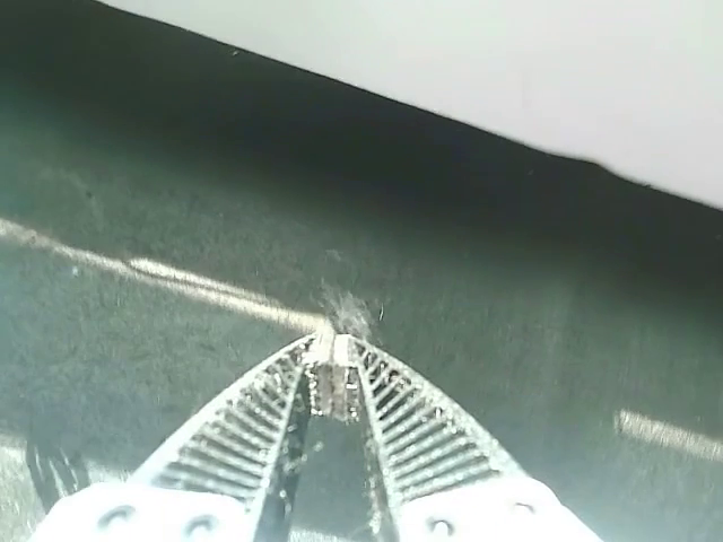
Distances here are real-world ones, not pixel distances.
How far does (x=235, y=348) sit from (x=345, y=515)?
0.366 feet

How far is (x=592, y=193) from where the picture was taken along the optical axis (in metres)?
0.37

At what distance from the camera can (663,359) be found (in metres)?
0.33

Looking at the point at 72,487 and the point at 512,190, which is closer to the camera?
the point at 72,487

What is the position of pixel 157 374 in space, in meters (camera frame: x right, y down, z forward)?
(-0.123, 0.058, 0.288)

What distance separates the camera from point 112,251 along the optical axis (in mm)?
307

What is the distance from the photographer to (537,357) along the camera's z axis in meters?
0.32

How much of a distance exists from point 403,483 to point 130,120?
1.080 ft

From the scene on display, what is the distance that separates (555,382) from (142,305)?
0.25 m

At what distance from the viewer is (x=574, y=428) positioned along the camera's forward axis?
0.31 metres

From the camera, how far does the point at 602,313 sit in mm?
339

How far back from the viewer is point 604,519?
0.30m

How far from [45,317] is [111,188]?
87 mm

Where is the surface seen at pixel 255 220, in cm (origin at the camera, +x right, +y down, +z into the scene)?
(-7.7, -3.3, 32.6)

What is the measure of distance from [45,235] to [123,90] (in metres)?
0.11

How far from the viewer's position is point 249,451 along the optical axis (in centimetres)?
9.1

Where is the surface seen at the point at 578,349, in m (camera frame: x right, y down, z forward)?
(0.131, 0.050, 0.329)

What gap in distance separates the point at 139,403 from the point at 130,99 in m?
0.20

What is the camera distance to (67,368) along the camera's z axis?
283 mm
